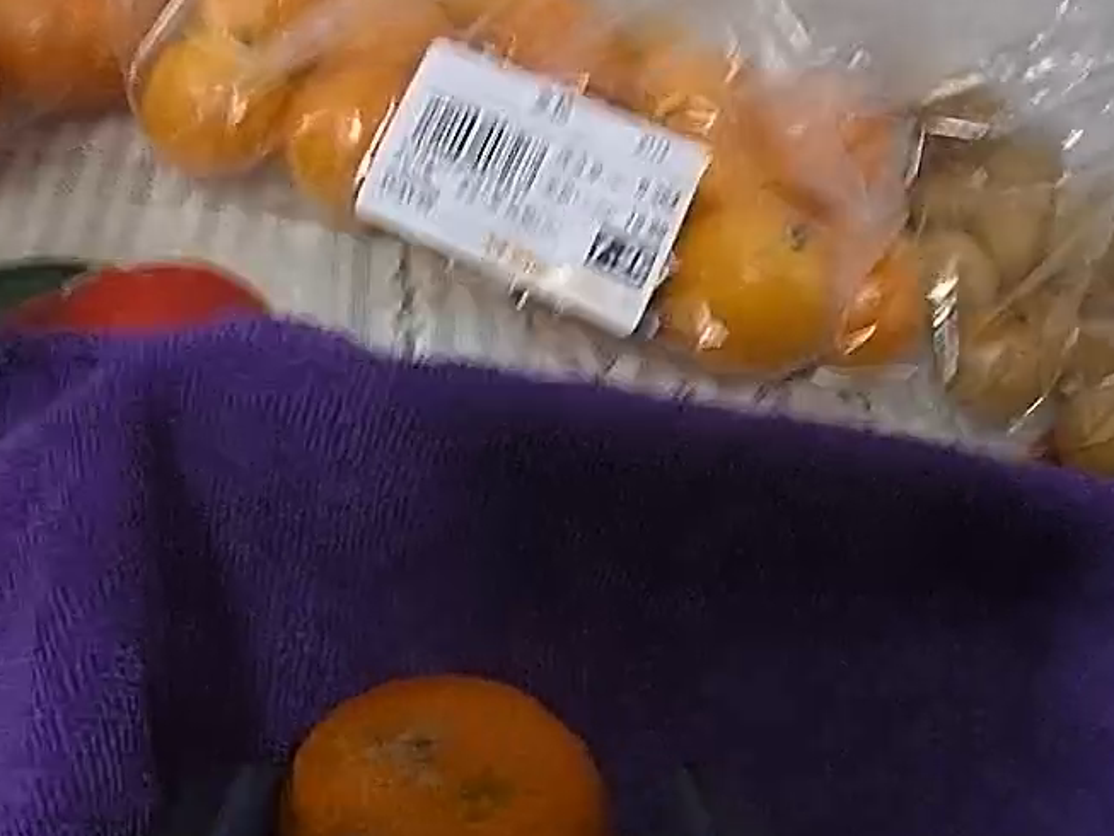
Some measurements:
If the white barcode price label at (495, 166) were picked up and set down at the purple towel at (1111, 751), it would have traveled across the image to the right.
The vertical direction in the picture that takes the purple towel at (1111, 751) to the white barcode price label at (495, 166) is up.
